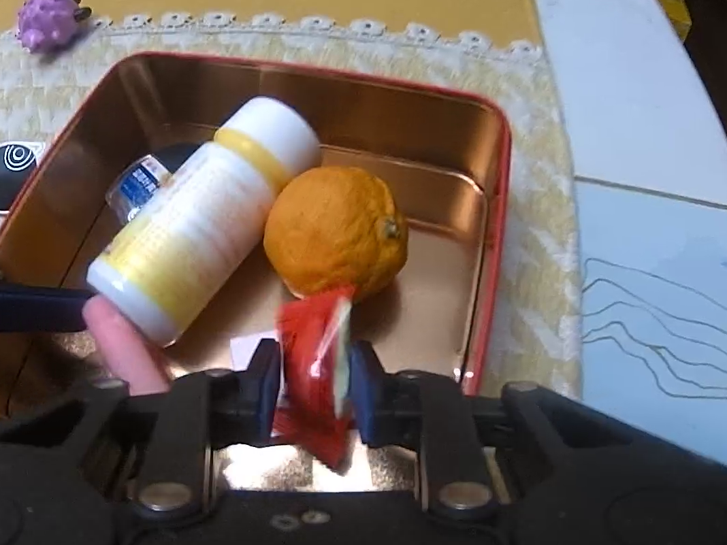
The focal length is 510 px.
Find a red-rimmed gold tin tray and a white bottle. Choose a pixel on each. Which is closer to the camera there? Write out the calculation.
Red-rimmed gold tin tray: pixel (439, 147), depth ≈ 22.1 cm
White bottle: pixel (201, 224), depth ≈ 18.5 cm
Compare the depths: 18.5 < 22.1
Answer: white bottle
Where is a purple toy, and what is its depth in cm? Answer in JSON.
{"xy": [50, 18], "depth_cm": 31.3}
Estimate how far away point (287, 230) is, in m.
0.17
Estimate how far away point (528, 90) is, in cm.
27.6
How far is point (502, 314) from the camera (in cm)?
20.6
